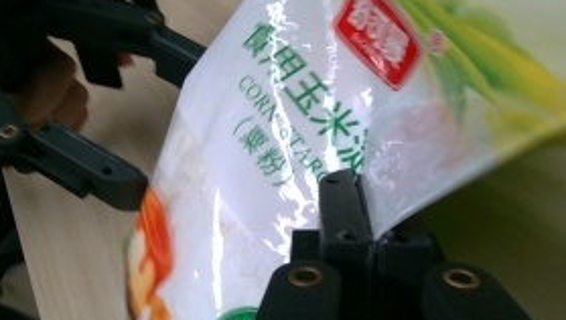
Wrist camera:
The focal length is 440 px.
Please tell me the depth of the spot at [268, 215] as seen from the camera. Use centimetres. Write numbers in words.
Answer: Eleven centimetres.
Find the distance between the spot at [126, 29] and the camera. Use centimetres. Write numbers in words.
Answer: Nineteen centimetres.
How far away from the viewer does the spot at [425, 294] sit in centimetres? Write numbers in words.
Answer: Seven centimetres.
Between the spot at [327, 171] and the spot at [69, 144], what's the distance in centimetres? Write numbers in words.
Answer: Ten centimetres.
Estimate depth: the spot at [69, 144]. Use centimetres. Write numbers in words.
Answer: Fifteen centimetres.
